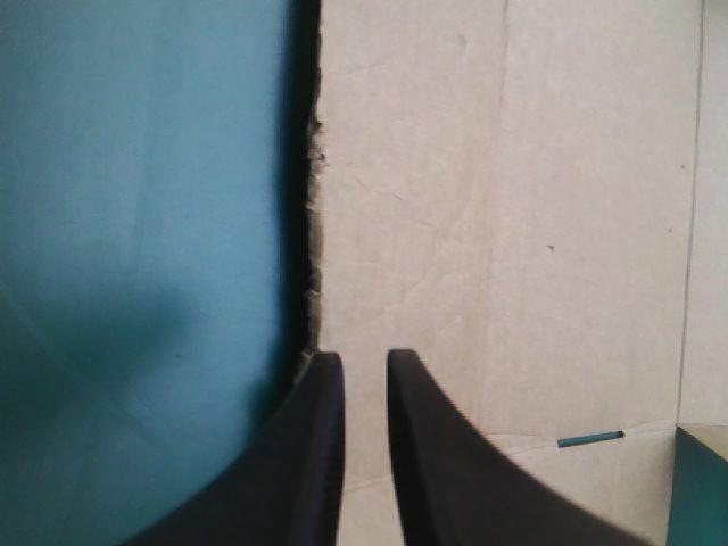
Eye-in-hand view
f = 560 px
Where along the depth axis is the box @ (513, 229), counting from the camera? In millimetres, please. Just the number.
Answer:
253
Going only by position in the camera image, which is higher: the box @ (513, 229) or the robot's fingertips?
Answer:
the box @ (513, 229)
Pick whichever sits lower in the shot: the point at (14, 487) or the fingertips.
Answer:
the point at (14, 487)
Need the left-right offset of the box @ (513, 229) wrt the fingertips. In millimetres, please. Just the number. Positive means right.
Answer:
69
